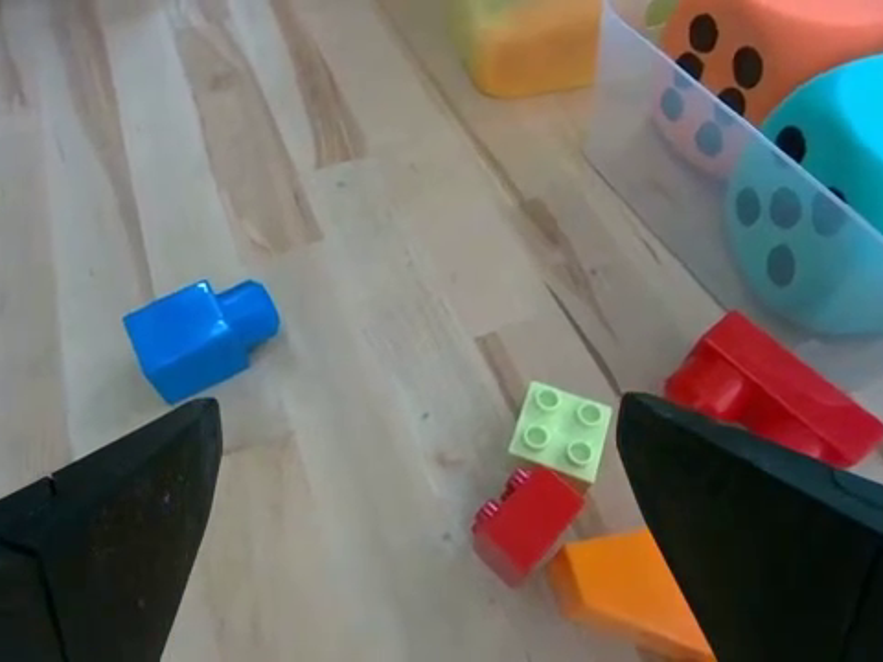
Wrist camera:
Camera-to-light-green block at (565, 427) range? 22.1 cm
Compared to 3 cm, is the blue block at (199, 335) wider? Yes
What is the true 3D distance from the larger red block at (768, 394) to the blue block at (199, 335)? 21.3 cm
